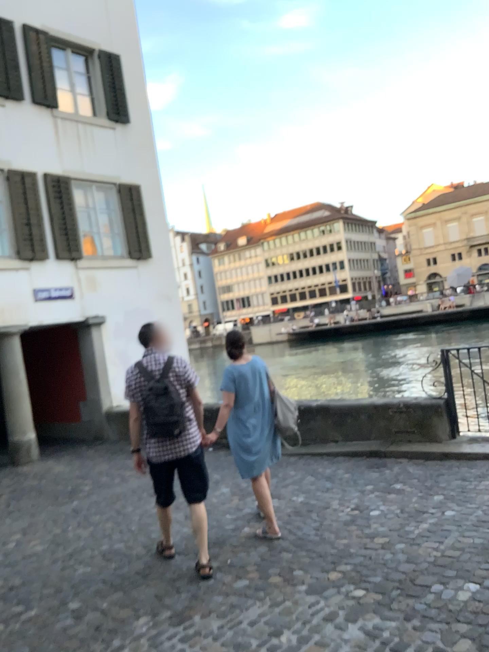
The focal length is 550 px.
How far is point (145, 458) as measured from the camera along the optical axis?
373 cm

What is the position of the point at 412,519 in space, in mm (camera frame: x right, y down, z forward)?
(1268, 1504, 4129)

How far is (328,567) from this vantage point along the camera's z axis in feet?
11.3

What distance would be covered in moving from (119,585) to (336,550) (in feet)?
4.77

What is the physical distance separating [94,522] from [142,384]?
203 centimetres

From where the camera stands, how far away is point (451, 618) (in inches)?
106

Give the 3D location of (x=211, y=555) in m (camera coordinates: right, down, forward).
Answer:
(-0.23, 1.68, 3.93)

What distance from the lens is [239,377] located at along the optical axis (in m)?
4.20

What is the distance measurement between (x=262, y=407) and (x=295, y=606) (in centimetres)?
152

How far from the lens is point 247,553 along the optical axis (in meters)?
3.89

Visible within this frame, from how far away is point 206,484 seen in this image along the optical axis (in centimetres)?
398

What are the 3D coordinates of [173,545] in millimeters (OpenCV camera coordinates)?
(-534, 1723, 4199)

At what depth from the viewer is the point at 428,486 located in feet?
16.2

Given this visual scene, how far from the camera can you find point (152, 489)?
3.90 m

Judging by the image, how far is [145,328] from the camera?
3814 millimetres
